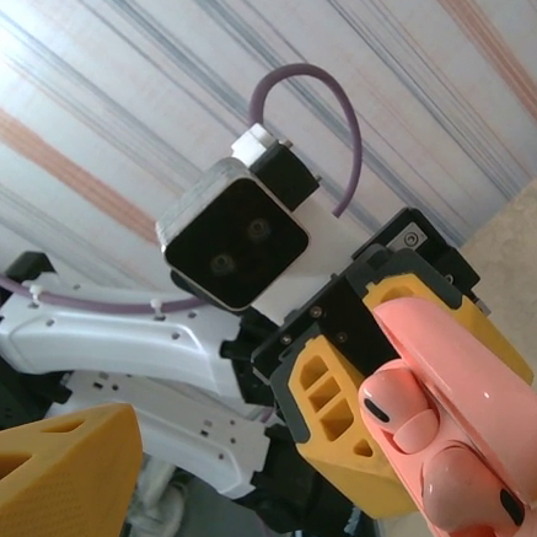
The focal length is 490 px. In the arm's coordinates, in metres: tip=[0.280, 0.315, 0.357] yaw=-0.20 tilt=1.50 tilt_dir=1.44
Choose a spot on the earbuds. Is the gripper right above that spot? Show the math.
Earbuds: at (399, 417)
Going straight down, the gripper lands at: (421, 480)
Gap right in the picture ≈ 0.000 m
Gap up in the picture ≈ 0.013 m
Picture right, in the arm's axes = (cos(yaw), sin(yaw)) = (cos(-0.20), sin(-0.20)) = (0.980, -0.199)
Picture up, in the arm's axes = (-sin(yaw), cos(yaw)) = (0.199, 0.980)
Move = gap right × picture right + gap up × picture up = 0.000 × (0.980, -0.199) + 0.013 × (0.199, 0.980) = (0.003, 0.013) m
Target = tip + move = (0.280, 0.315) + (0.003, 0.013) = (0.283, 0.328) m
Distance to move = √(0.003² + 0.013²) = 0.013 m
Lined up (within 0.02 m)? 0.013 < 0.02, so yes
